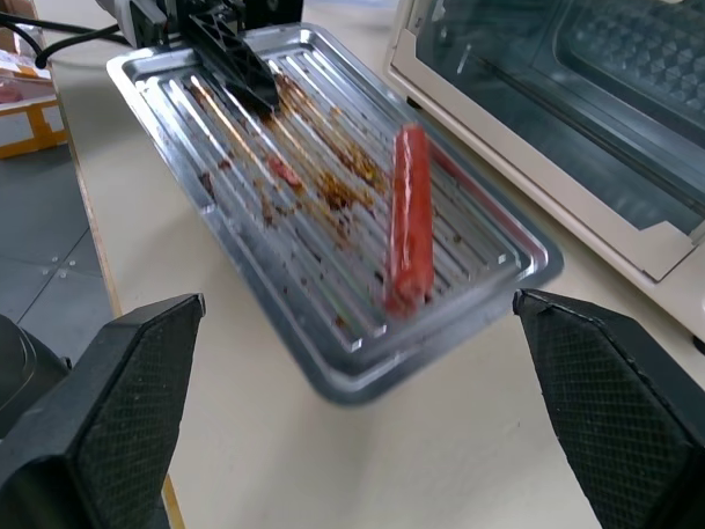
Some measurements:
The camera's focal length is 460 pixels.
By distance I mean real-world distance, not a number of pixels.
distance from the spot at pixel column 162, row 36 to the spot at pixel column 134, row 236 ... 5 in
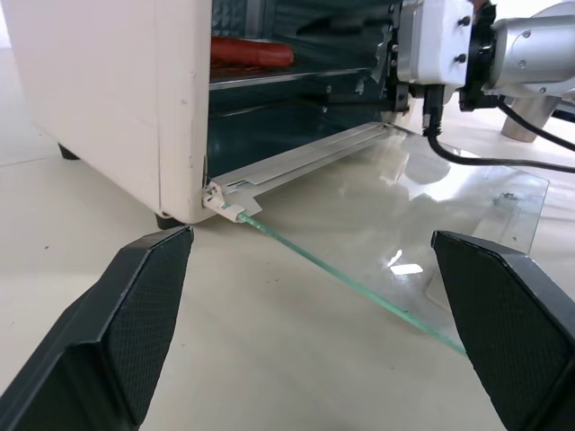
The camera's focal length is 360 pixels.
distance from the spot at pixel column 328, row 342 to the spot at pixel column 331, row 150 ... 5 in
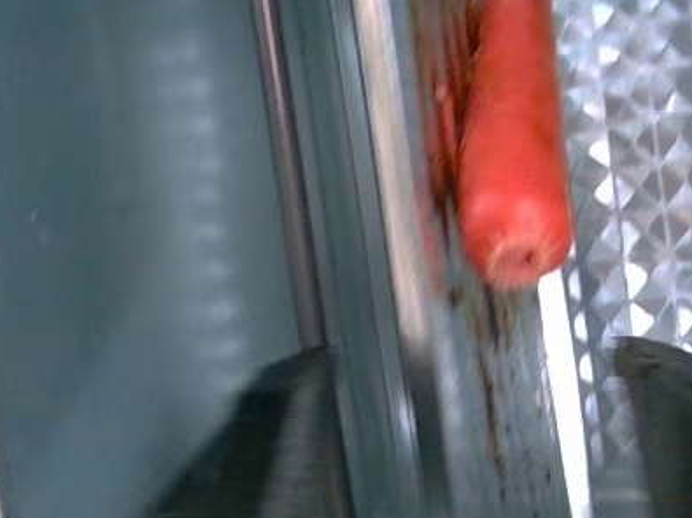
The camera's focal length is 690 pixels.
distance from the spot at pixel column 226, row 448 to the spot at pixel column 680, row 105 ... 10 in
